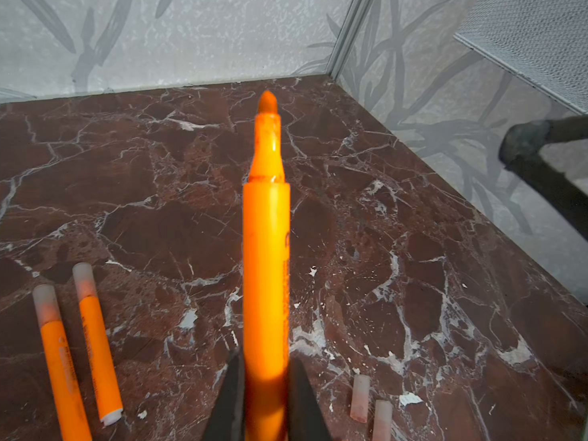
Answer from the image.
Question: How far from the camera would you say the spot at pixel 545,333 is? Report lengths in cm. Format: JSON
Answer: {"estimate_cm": 42.4}

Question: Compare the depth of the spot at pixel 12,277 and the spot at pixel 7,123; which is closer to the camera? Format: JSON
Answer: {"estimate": "spot at pixel 12,277"}

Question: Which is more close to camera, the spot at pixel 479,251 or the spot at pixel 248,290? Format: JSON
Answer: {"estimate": "spot at pixel 248,290"}

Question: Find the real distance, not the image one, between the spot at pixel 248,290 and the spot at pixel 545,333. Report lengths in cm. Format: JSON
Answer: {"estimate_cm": 52.2}

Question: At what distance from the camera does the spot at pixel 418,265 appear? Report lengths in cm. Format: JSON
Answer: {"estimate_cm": 41.6}

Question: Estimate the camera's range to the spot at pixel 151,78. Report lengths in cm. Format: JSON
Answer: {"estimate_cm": 46.7}

